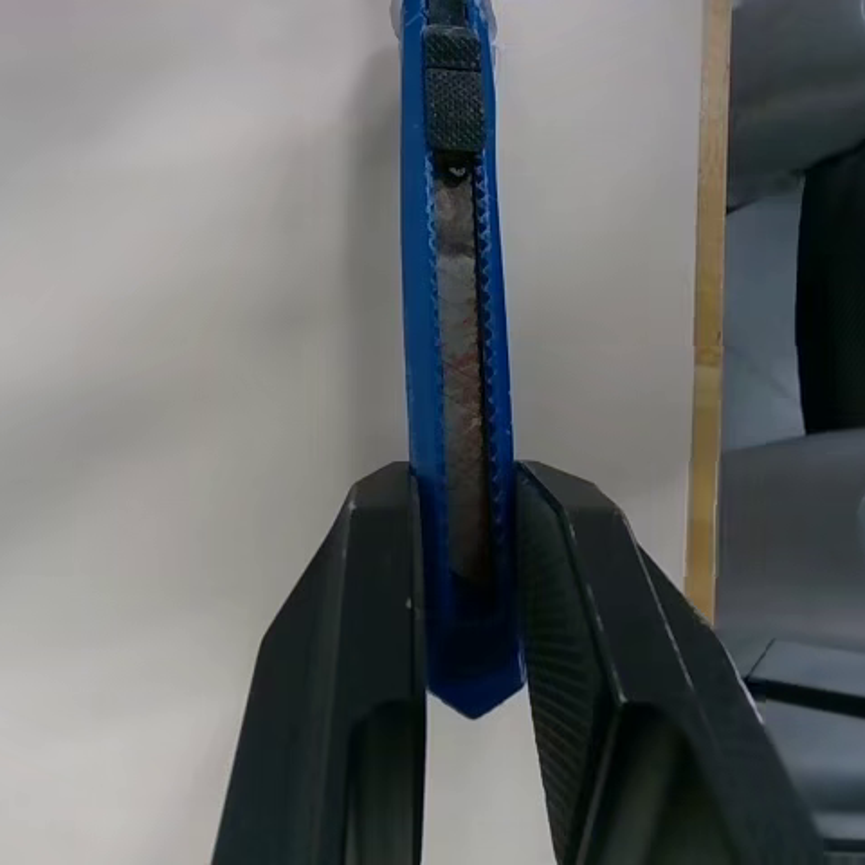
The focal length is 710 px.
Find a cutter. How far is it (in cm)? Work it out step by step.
Position in the image: (453, 341)
Endpoints: (406, 360), (507, 356)
Span in the image = √((507 − 406)² + (360 − 356)²) = 101 px
True span ≈ 1.4 cm
Distance from the camera = focal length × true span / span in the image = 710 × 1.4 / 101 = 9.8 cm
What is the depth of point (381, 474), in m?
0.089
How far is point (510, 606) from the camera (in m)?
0.091
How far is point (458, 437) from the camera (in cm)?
9.4
